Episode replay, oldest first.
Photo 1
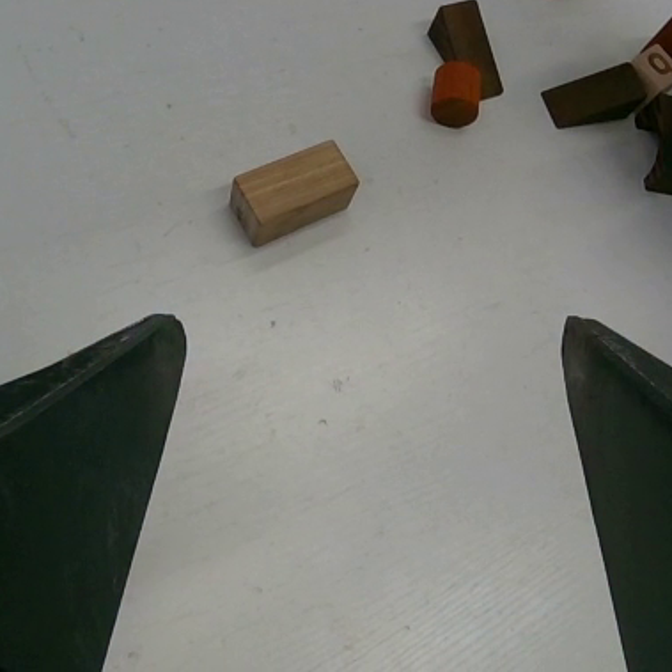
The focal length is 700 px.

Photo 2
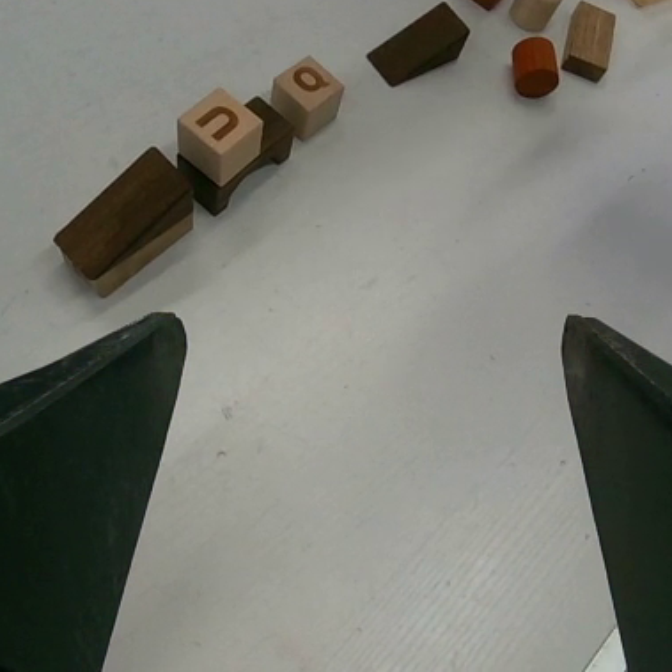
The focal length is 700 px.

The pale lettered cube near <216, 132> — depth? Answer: Its depth is about 33.6 centimetres.
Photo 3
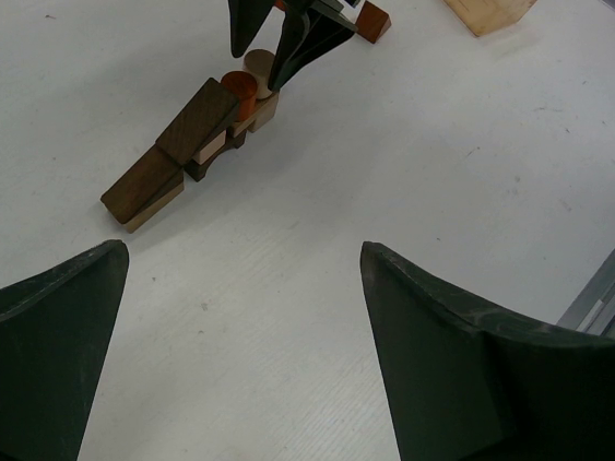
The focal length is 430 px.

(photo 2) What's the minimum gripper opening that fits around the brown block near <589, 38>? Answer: 3.2 centimetres or so.
